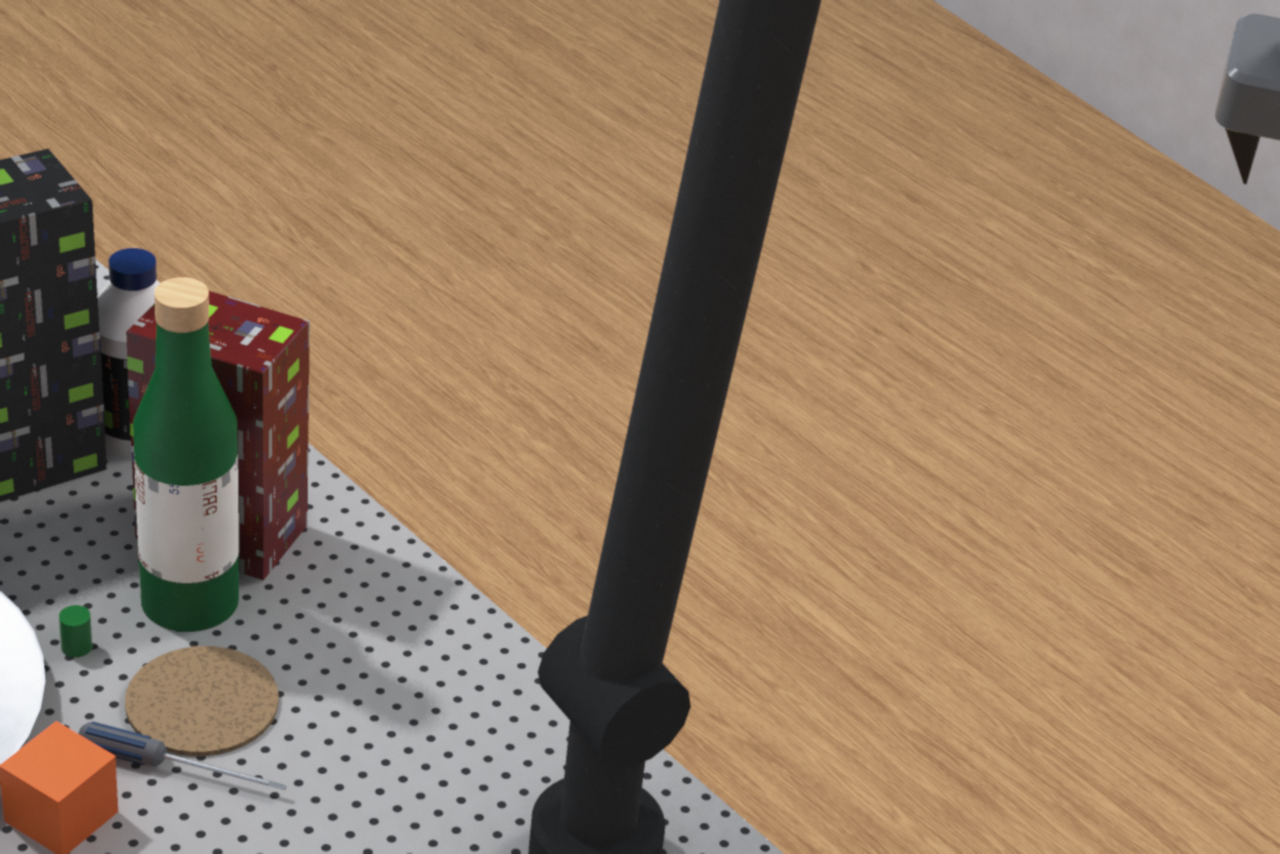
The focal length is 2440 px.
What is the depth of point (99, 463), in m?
1.596
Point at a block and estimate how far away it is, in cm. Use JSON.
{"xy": [59, 788], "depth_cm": 131.7}
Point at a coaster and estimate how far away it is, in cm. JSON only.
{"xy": [202, 700], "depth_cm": 143.6}
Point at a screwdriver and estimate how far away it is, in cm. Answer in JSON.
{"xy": [149, 750], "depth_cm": 138.7}
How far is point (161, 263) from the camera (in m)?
3.335
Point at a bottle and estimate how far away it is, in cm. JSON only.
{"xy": [186, 472], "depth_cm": 141.2}
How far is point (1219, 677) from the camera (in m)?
2.858
